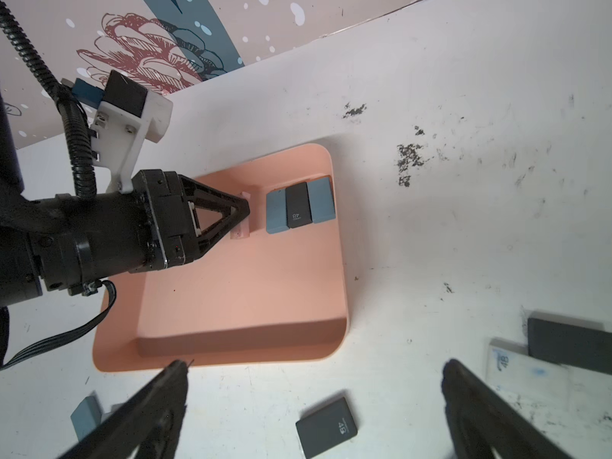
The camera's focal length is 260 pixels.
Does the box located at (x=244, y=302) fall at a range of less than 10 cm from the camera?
no

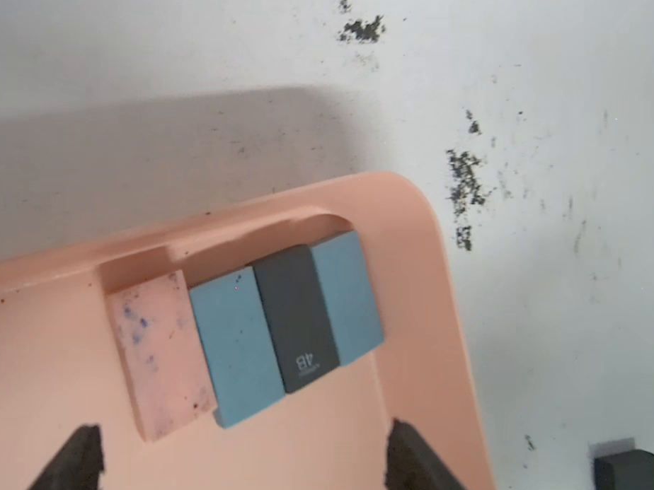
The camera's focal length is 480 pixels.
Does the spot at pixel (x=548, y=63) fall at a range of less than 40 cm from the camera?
yes

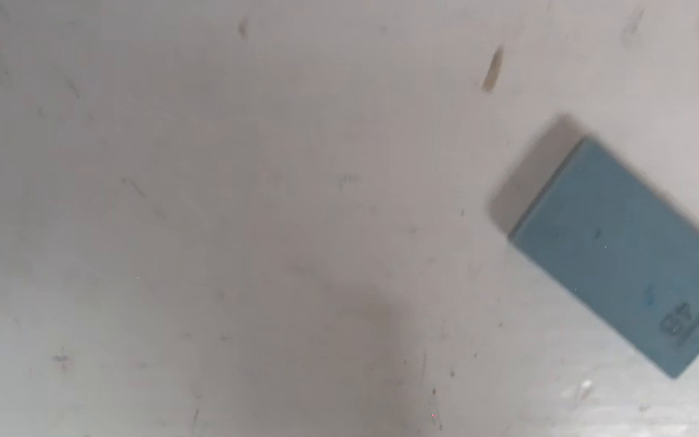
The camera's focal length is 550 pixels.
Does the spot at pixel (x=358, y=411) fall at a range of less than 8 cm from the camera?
no

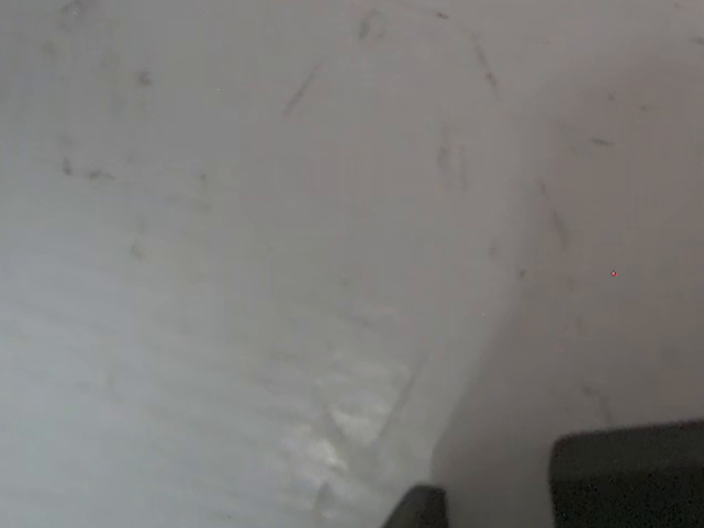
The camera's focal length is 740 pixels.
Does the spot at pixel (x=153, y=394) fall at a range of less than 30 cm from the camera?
yes

